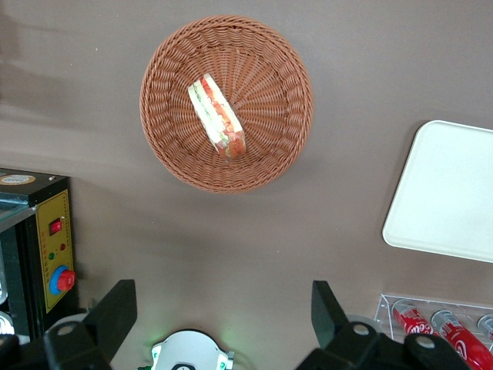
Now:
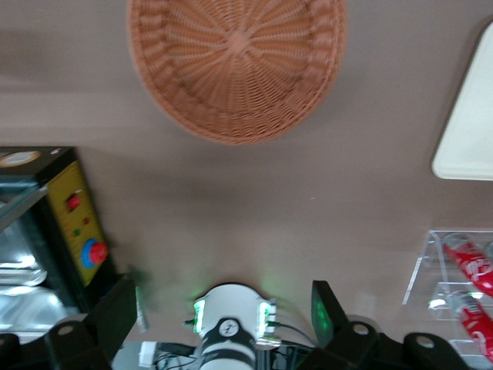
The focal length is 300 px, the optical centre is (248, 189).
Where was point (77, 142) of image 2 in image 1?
[72, 173]
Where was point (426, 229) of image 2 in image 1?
[378, 293]
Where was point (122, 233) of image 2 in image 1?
[94, 266]
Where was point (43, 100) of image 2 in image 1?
[51, 133]
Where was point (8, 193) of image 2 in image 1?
[0, 208]
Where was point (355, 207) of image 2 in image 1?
[315, 265]
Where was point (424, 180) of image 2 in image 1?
[376, 246]
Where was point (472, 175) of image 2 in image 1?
[416, 246]
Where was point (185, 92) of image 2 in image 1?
[177, 144]
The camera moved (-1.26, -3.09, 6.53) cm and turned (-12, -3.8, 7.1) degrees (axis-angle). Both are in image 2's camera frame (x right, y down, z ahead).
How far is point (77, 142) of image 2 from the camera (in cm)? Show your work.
Match in image 1: (72, 173)
Lens distortion: small
Corrected for the turn = (72, 173) rotated by (12, 3.8, -7.1) degrees = (89, 131)
Disparity in x = 89 - 77 = 12 px
Pixels from centre = 89 - 248 = -159 px
Depth = (focal length * move right - pixels from centre * move ahead) / disparity = (300 * (-1.26) - (-159) * 6.53) / 12 = (-378 - (-1038.27)) / 12 = 660.27 / 12 = 55.0 cm
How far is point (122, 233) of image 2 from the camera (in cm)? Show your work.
Match in image 1: (94, 266)
Lens distortion: small
Corrected for the turn = (94, 266) rotated by (12, 3.8, -7.1) degrees = (129, 216)
Disparity in y = 216 - 233 = -17 px
Pixels from centre = 216 - 189 = 27 px
Depth = (focal length * move down - pixels from centre * move ahead) / disparity = (300 * (-3.09) - 27 * 6.53) / (-17) = (-927 - 176.31) / (-17) = -1103.31 / (-17) = 64.9 cm
